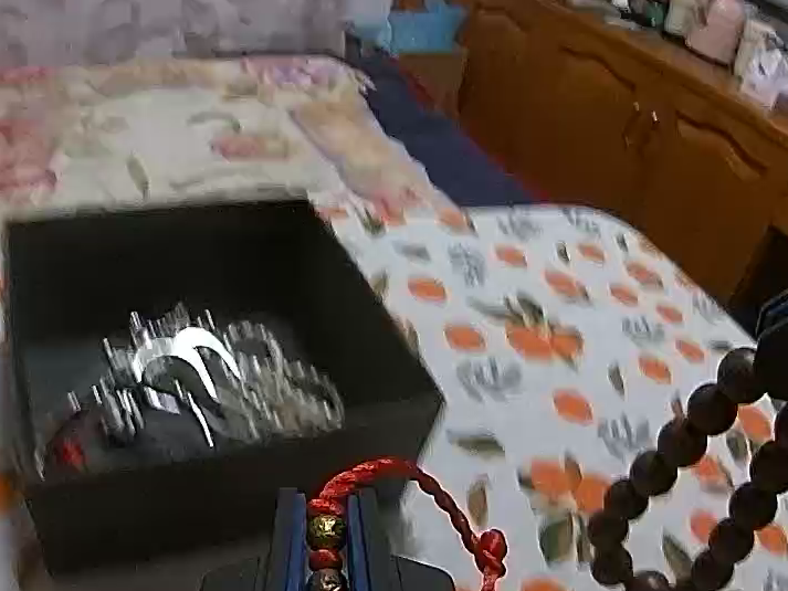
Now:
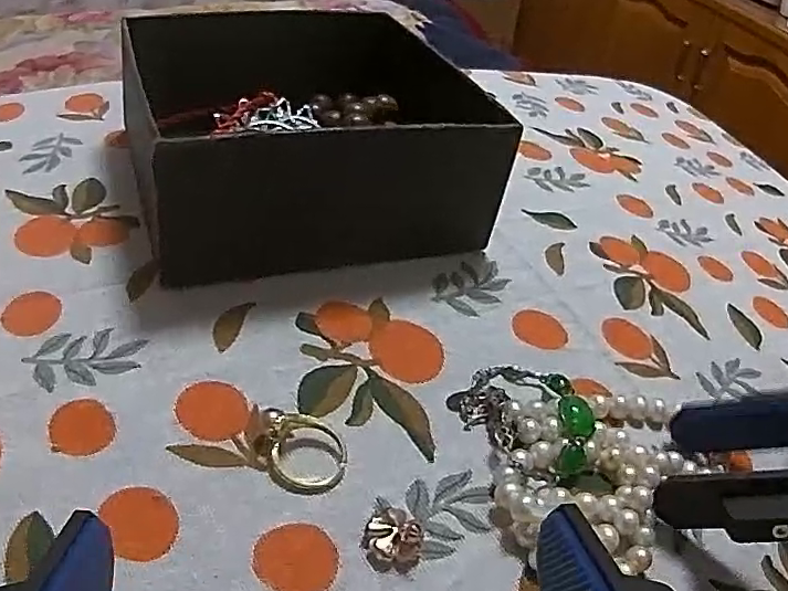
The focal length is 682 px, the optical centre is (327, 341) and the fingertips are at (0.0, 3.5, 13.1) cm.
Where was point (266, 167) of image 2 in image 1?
[145, 489]
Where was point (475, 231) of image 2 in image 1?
[387, 493]
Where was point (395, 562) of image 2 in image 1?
out of view
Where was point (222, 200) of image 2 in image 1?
[98, 508]
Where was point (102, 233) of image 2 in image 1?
out of view
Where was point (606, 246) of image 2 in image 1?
[536, 476]
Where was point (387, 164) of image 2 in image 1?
[283, 465]
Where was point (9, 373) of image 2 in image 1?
out of view
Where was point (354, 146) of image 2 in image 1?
[240, 459]
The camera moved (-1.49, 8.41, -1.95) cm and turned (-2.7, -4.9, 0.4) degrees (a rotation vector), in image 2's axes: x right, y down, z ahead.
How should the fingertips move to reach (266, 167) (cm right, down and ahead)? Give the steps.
In image 1: (145, 489)
Lens distortion: small
With the camera's turn undone = (145, 489) rotated by (2.7, 4.9, -0.4) degrees = (208, 454)
Parallax in y = 454 - 167 = 287 px
Pixels from centre = 454 - 341 = 113 px
Depth = (focal length · move down - pixels from centre · move ahead) / parallax = (682 · 8.41 - 113 · (-1.95)) / 287 = (5735.62 - (-220.35)) / 287 = 5955.97 / 287 = 20.8 cm
Right of the camera = (x - centre x) · depth / focal length = (266 - 327) · 20.8 / 682 = -1.9 cm
Down from the camera = (y - centre y) · depth / focal length = (167 - 341) · 20.8 / 682 = -5.3 cm
From the fingertips = (right, down, depth) - fingertips = (-1.9, -5.3, 20.8) - (0.0, 3.5, 13.1) = (-1.9, -8.8, 7.7) cm
Between the fingers? no
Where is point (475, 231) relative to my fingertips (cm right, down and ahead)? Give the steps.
In image 1: (387, 493)
Lens distortion: small
With the camera's turn undone = (387, 493) rotated by (2.7, 4.9, -0.4) degrees = (446, 460)
Parallax in y = 460 - 231 = 229 px
Pixels from centre = 460 - 341 = 119 px
Depth = (focal length · move down - pixels from centre · move ahead) / parallax = (682 · 8.41 - 119 · (-1.95)) / 229 = (5735.62 - (-232.05)) / 229 = 5967.67 / 229 = 26.1 cm
Right of the camera ≈ 5.8 cm
Down from the camera ≈ -4.3 cm
From the fingertips = (right, down, depth) - fingertips = (5.8, -4.3, 26.1) - (0.0, 3.5, 13.1) = (5.8, -7.8, 13.0) cm
Between the fingers? no
